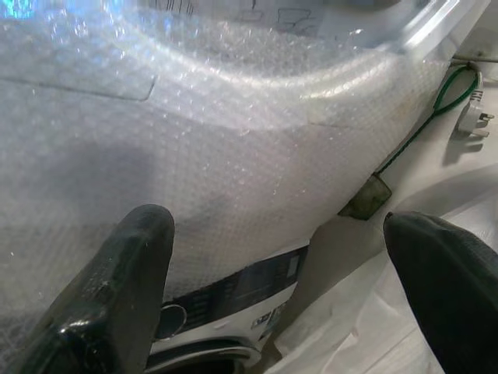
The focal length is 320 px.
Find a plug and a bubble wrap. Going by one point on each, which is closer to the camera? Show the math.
Plug: at (472, 116), depth ≈ 41.9 cm
Bubble wrap: at (243, 128), depth ≈ 24.1 cm
Depths: 24.1 < 41.9
Closer: bubble wrap
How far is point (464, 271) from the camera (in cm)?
6.9
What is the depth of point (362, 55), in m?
0.293
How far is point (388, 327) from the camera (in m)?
0.473
